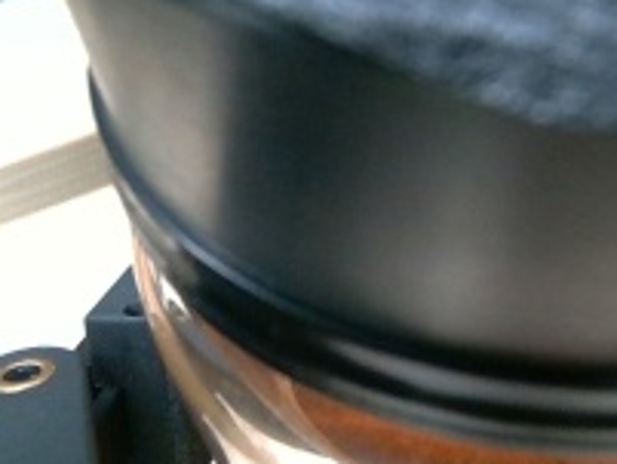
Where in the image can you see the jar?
(538,305)

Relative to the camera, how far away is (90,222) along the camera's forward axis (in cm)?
29.6

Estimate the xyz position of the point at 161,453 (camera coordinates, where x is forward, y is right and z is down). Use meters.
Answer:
(0.086, -0.018, 0.027)

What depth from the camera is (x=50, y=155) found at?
1.073 ft

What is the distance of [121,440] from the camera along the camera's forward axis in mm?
85

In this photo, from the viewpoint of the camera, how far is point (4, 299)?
27.3cm

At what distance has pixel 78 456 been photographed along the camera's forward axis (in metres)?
0.068

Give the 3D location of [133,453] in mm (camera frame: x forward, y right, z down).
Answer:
(87, -21, 27)

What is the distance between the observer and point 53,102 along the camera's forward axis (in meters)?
0.354

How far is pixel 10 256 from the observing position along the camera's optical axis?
0.288m

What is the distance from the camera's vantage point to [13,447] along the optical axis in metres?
0.069
